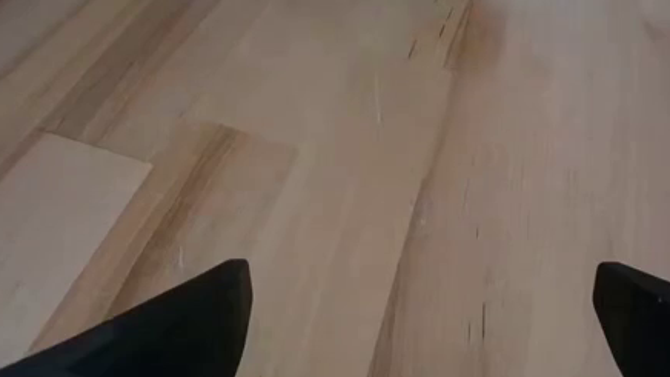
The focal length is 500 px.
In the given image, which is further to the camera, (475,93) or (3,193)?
(475,93)

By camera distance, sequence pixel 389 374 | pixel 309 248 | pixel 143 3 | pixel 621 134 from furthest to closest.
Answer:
pixel 143 3, pixel 621 134, pixel 309 248, pixel 389 374

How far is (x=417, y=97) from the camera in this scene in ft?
0.702

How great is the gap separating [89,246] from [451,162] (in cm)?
13.1

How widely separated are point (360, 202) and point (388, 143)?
31 mm

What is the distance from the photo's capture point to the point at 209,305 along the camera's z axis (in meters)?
0.087

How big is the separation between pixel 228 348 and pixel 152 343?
1.07 inches

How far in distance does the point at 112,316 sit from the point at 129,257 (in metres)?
0.019

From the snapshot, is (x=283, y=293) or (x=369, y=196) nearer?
(x=283, y=293)

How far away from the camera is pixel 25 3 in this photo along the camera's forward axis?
0.231m

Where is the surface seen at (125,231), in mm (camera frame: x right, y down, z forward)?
(-68, 14, 171)

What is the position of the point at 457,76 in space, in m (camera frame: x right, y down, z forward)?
(0.056, -0.051, 0.223)

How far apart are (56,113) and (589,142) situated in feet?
0.702

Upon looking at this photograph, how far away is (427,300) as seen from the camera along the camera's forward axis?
16.1cm

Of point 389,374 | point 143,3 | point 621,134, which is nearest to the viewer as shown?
point 389,374

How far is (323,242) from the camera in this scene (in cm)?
17.2

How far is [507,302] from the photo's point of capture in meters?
0.162

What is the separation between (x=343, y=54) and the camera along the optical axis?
0.742 ft

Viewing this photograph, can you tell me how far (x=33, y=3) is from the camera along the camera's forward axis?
0.231 metres

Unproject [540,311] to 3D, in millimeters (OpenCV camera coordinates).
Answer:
(69, 42, 161)

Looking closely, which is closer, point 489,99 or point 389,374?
point 389,374

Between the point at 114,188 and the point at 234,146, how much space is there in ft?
0.142

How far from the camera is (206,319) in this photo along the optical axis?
0.086m
